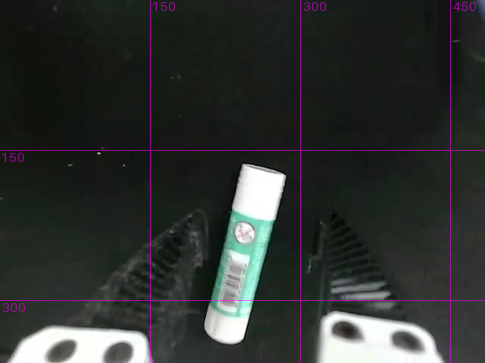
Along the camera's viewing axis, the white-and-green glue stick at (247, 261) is 16 cm out.
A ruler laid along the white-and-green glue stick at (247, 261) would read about 9 cm.
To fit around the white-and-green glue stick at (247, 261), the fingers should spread 2 cm.
